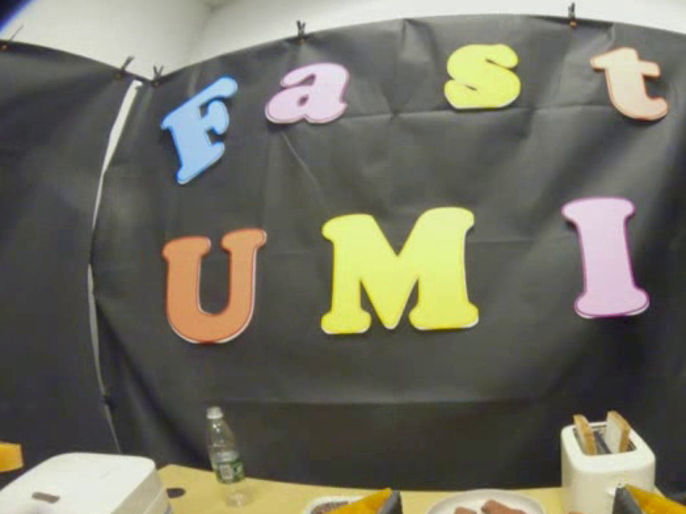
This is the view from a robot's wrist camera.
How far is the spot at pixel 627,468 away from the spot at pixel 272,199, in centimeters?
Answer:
Roughly 100.3 centimeters.
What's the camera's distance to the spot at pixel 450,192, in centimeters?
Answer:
I'd estimate 97.2 centimeters.
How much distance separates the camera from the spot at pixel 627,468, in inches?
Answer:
Maybe 15.1 inches.
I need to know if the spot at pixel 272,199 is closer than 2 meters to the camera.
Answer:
Yes
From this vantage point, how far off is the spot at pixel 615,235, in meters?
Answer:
Its depth is about 0.797 meters.
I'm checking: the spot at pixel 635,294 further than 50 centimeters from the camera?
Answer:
Yes
